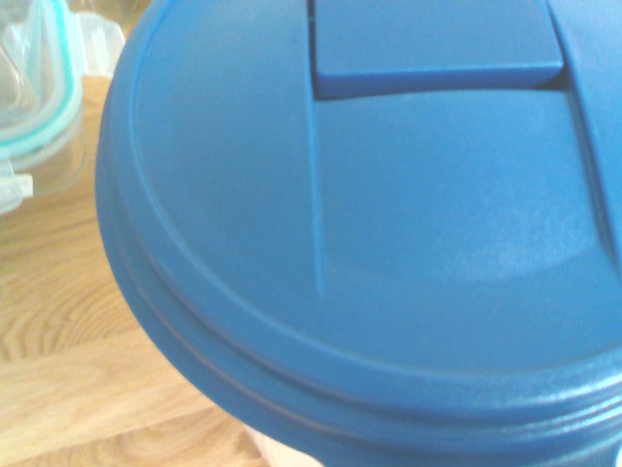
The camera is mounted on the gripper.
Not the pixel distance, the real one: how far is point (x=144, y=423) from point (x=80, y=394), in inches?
1.4
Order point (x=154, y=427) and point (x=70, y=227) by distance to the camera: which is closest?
point (x=154, y=427)
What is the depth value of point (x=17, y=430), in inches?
11.4
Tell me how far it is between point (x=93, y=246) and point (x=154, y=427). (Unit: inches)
4.3
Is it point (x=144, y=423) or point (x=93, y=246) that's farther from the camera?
point (x=93, y=246)
